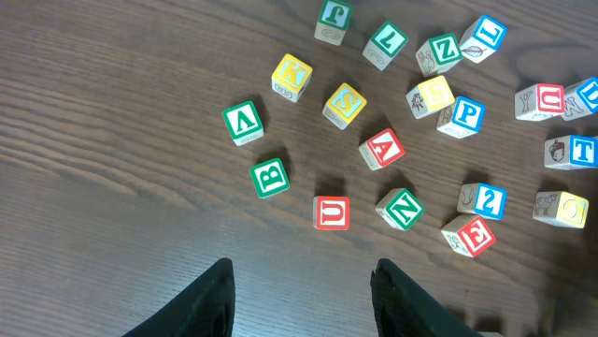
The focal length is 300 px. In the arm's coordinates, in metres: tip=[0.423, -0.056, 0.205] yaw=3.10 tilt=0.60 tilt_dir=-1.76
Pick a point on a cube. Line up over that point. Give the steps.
Cube: at (291, 76)
Where the gripper would land: (279, 231)
Gap right in the picture: about 0.008 m
Gap up in the picture: about 0.147 m
Picture right, in the arm's axes = (cos(yaw), sin(yaw)) = (cos(3.10), sin(3.10)) = (-0.999, 0.042)
Picture up, in the arm's axes = (-sin(yaw), cos(yaw)) = (-0.042, -0.999)
Move = gap right * picture right + gap up * picture up = 0.008 * (-0.999, 0.042) + 0.147 * (-0.042, -0.999) = (-0.014, -0.147) m
Goal = tip + move = (0.423, -0.056) + (-0.014, -0.147) = (0.409, -0.203) m
Length of the move = sqrt((-0.014)^2 + (-0.147)^2) = 0.148 m
Lined up before the move (within 0.02 m)? 0.148 >= 0.02, so no
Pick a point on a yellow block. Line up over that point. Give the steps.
Yellow block: at (348, 102)
Where the gripper would land: (279, 231)
Gap right in the picture: about 0.062 m
Gap up in the picture: about 0.124 m
Picture right, in the arm's axes = (cos(yaw), sin(yaw)) = (cos(3.10), sin(3.10)) = (-0.999, 0.042)
Picture up, in the arm's axes = (-sin(yaw), cos(yaw)) = (-0.042, -0.999)
Move = gap right * picture right + gap up * picture up = 0.062 * (-0.999, 0.042) + 0.124 * (-0.042, -0.999) = (-0.067, -0.121) m
Goal = tip + move = (0.423, -0.056) + (-0.067, -0.121) = (0.356, -0.177) m
Length of the move = sqrt((-0.067)^2 + (-0.121)^2) = 0.138 m
Lined up before the move (within 0.02 m)? 0.138 >= 0.02, so no
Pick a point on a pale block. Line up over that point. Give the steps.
Pale block: at (562, 207)
Where the gripper would land: (279, 231)
Gap right in the picture: about 0.277 m
Gap up in the picture: about 0.027 m
Picture right, in the arm's axes = (cos(yaw), sin(yaw)) = (cos(3.10), sin(3.10)) = (-0.999, 0.042)
Picture up, in the arm's axes = (-sin(yaw), cos(yaw)) = (-0.042, -0.999)
Move = gap right * picture right + gap up * picture up = 0.277 * (-0.999, 0.042) + 0.027 * (-0.042, -0.999) = (-0.278, -0.015) m
Goal = tip + move = (0.423, -0.056) + (-0.278, -0.015) = (0.145, -0.071) m
Length of the move = sqrt((-0.278)^2 + (-0.015)^2) = 0.278 m
Lined up before the move (within 0.02 m)? 0.278 >= 0.02, so no
